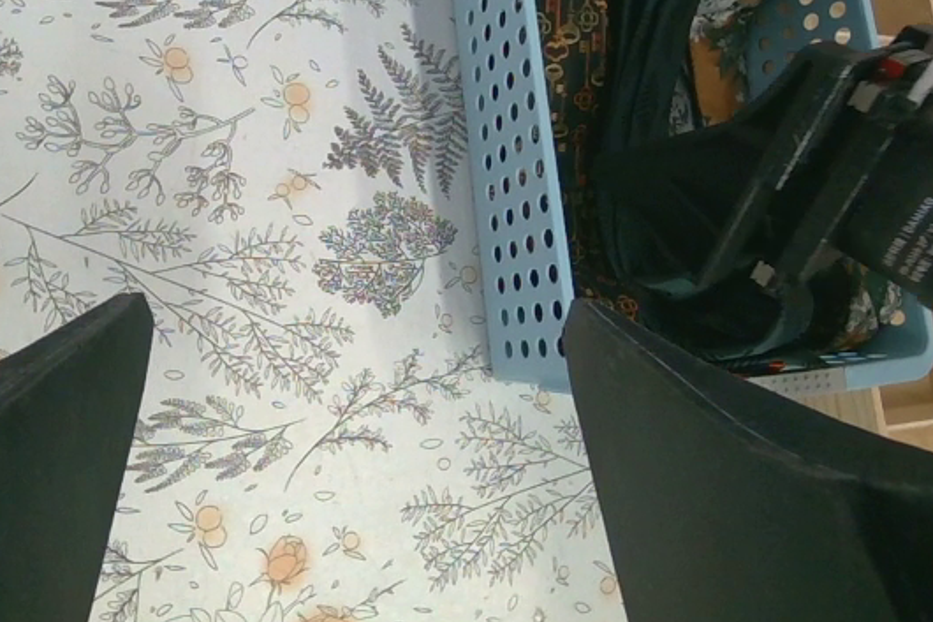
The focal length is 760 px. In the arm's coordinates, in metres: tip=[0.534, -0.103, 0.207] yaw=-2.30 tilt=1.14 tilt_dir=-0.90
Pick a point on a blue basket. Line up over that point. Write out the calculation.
Blue basket: at (815, 6)
Where the gripper would land: (208, 358)
Gap right in the image ≈ 0.310 m
Gap up in the image ≈ 0.191 m
Image right, in the arm's axes = (cos(yaw), sin(yaw)) = (cos(-2.30), sin(-2.30)) = (-0.666, -0.746)
Image up, in the arm's axes = (-sin(yaw), cos(yaw)) = (0.746, -0.666)
Move = gap right · image right + gap up · image up = 0.310 · (-0.666, -0.746) + 0.191 · (0.746, -0.666) = (-0.064, -0.358) m
Target = tip + move = (0.534, -0.103) + (-0.064, -0.358) = (0.470, -0.461) m
Distance to move = √((-0.064)² + (-0.358)²) = 0.364 m
Lined up before moving (within 0.02 m)? 0.364 ≥ 0.02, so no
